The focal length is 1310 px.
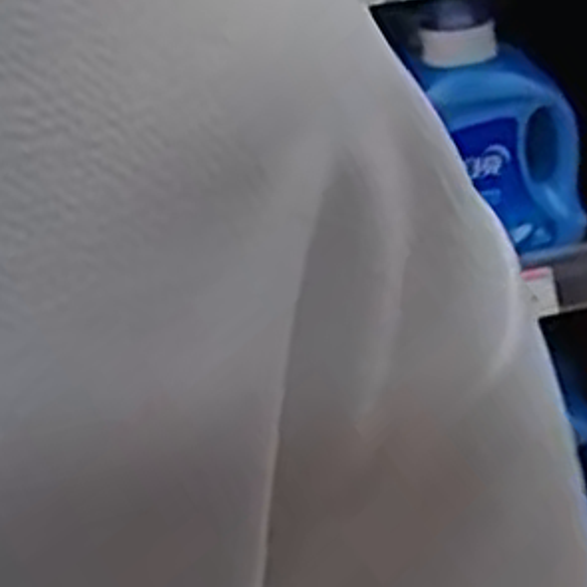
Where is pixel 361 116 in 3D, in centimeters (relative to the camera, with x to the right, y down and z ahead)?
(1.2, -3.1, 22.5)

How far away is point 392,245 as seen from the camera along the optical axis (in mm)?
241

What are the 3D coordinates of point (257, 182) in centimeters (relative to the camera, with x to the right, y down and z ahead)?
(-0.6, -1.8, 21.3)

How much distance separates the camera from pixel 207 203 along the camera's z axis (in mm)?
210

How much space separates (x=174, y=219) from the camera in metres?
0.21

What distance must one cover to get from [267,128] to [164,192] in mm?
21

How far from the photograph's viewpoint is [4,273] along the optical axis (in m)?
0.20

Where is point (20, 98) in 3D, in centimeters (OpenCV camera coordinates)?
(-4.1, -2.9, 19.8)

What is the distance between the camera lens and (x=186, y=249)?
209 mm

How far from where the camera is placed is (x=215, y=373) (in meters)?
0.22

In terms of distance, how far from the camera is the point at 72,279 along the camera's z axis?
0.20 m

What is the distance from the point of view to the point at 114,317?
0.681ft

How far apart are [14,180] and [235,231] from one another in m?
0.04

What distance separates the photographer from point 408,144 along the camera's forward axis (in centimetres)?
23.5

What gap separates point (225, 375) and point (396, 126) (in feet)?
0.17

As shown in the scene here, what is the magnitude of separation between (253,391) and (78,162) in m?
0.05

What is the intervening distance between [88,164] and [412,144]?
64 mm

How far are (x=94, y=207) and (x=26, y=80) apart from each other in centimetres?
2.2
